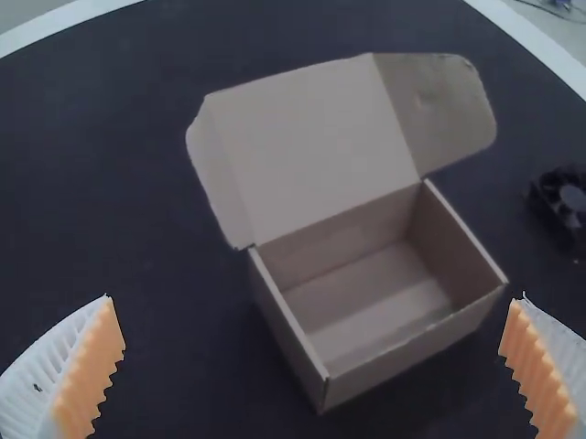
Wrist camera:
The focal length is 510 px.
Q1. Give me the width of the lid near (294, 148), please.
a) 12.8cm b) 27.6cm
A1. a)

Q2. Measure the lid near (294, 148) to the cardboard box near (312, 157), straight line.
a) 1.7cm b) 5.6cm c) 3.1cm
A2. a)

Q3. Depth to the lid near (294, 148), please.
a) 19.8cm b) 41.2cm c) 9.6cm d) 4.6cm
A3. b)

